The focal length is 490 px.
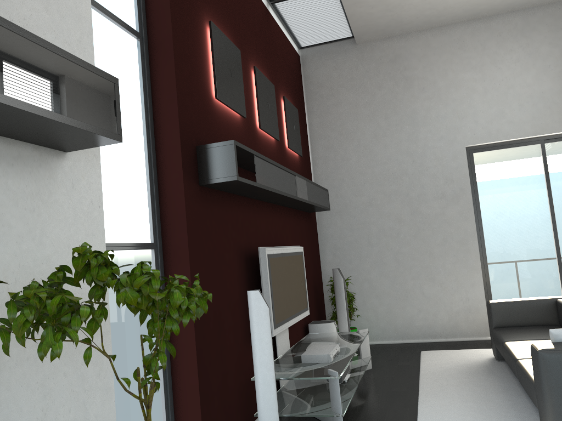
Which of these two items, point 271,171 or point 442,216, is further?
point 442,216

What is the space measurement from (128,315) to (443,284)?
5074 millimetres

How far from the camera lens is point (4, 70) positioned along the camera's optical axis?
5.27 ft

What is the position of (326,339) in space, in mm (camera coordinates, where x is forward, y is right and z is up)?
(5457, 514, -1443)

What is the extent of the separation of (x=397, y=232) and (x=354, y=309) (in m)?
1.29

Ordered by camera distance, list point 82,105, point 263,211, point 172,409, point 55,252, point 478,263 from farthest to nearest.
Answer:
point 478,263
point 263,211
point 172,409
point 55,252
point 82,105

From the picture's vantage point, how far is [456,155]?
22.7 feet

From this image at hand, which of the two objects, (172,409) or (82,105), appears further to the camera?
(172,409)

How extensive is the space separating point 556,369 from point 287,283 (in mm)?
2481

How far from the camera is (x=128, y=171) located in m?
3.14

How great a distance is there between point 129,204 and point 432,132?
16.9ft

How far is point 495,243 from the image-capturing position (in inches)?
268

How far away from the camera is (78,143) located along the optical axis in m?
2.16

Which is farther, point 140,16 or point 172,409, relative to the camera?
point 140,16

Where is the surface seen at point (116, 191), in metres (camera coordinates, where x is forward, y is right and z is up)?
(2.99, -1.01, 0.12)

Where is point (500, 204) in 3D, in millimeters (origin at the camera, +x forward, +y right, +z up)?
(6813, 3069, 81)

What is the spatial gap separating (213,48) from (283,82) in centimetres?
248

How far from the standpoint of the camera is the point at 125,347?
2.90 meters

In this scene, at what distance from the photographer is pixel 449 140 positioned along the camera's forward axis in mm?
6961

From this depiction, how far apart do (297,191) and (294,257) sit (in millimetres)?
715

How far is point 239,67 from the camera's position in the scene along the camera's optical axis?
183 inches

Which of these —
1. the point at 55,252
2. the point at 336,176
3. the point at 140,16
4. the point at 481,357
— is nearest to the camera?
the point at 55,252

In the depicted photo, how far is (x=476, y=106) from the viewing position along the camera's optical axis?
688 cm
